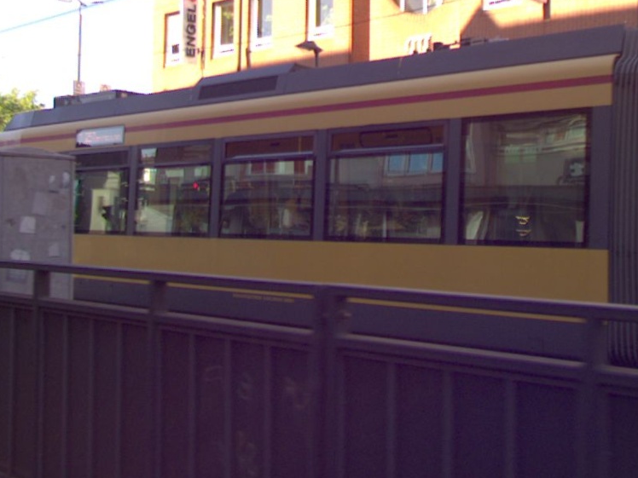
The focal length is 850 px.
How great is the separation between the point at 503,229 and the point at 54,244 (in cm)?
548

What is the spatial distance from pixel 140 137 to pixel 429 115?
15.9 feet

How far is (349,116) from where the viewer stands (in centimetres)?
947

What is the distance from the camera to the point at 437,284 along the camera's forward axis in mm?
8667

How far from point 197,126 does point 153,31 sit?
24.7 m

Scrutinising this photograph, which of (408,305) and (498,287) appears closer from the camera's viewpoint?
(498,287)

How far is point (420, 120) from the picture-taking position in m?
8.85

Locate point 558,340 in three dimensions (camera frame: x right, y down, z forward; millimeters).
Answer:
(2159, 880, 7750)

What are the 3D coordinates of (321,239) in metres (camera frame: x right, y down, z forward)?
(0.02, -0.01, 9.70)

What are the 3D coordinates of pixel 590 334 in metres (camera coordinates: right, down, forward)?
(2.40, 0.81, 7.61)

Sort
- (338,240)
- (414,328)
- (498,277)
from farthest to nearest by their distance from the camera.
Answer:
(338,240) > (414,328) > (498,277)

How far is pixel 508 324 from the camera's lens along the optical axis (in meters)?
8.12

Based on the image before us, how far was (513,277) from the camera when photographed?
8.11 metres

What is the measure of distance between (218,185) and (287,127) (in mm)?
1413

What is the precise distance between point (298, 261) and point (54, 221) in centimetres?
620

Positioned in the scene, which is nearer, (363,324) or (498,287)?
(498,287)

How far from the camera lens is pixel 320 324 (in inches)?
382

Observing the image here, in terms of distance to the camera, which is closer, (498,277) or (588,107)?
(588,107)

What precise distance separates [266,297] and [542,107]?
391cm

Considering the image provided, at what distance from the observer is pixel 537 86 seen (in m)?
8.00

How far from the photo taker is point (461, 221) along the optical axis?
8.50 metres

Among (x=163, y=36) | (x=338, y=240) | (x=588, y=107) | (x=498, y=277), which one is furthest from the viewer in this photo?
(x=163, y=36)

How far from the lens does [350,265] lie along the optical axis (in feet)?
30.8
